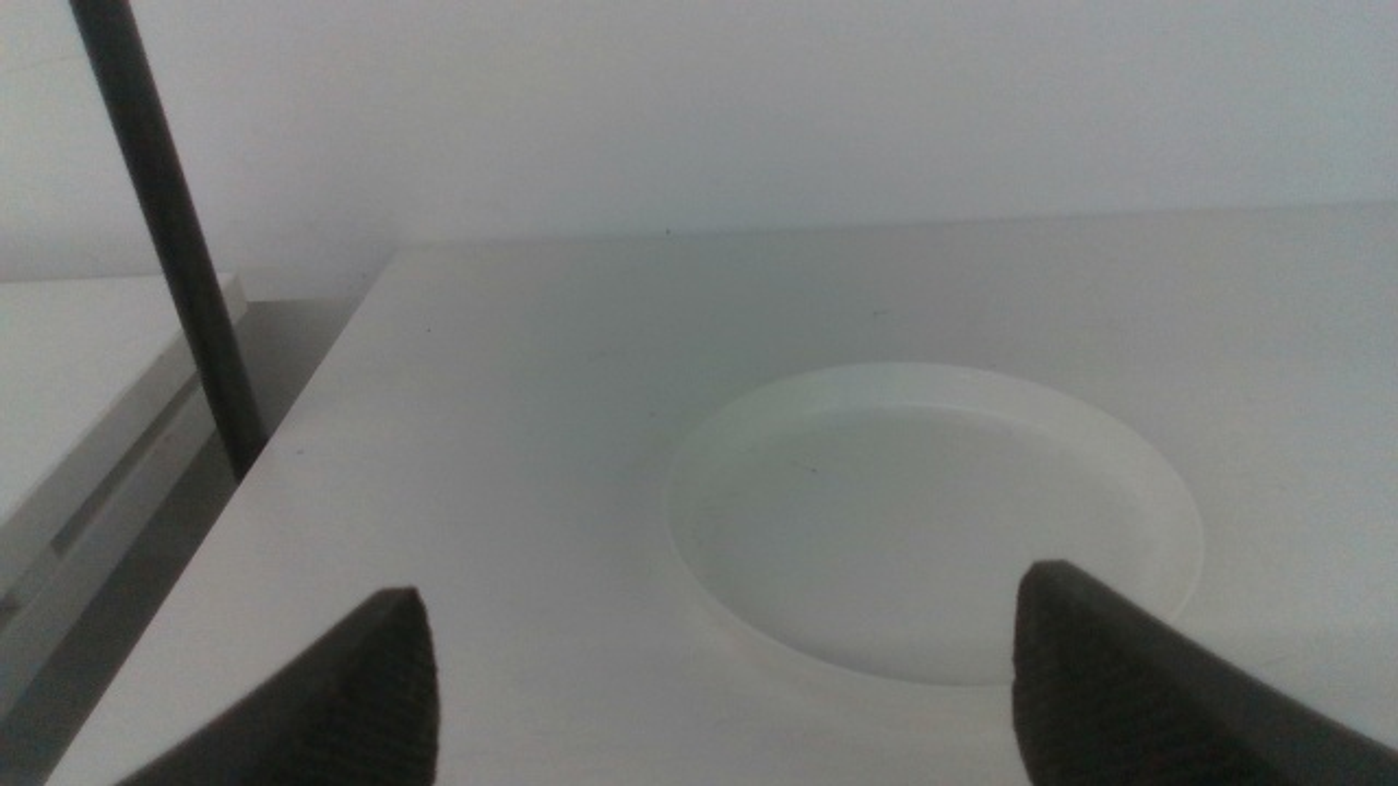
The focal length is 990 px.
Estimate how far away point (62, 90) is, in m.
0.592
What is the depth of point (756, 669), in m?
0.314
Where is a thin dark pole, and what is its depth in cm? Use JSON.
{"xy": [162, 219], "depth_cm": 38.7}
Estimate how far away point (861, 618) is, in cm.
33.2
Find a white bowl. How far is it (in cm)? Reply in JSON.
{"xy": [929, 514], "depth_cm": 37.9}
